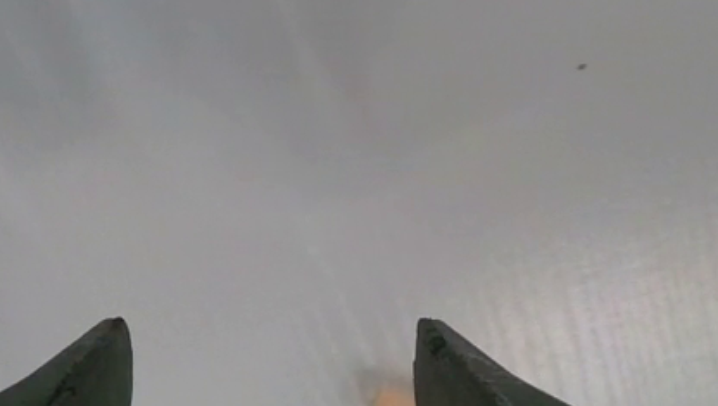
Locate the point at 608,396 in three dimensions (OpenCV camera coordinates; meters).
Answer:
(0.063, 0.050, 0.194)

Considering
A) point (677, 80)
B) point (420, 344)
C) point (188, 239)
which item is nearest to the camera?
point (420, 344)

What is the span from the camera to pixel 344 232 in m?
0.179

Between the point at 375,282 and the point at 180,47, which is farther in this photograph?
the point at 375,282

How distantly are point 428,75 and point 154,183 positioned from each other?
0.228 ft

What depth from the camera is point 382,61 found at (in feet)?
0.532

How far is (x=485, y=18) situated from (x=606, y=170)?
43 mm

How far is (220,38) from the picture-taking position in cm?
16.2

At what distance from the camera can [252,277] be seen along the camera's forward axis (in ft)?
0.609

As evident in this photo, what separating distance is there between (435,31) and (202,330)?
0.316ft

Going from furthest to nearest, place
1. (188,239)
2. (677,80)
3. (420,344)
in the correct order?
(188,239) > (677,80) > (420,344)

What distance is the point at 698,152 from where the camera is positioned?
16.7cm

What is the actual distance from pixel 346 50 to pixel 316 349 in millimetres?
78

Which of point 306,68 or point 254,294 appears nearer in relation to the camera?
point 306,68

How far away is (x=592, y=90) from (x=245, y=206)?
8.1 cm

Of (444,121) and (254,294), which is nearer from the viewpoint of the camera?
(444,121)

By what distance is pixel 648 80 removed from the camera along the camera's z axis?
6.35 inches

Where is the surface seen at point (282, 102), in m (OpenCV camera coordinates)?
(-0.018, -0.022, 0.167)

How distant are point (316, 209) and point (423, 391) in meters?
0.057

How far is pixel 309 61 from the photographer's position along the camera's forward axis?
0.163m

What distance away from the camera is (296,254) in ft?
0.598

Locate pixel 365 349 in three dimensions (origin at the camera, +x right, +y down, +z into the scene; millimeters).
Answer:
(1, 38, 193)

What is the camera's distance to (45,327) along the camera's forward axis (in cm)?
19.6
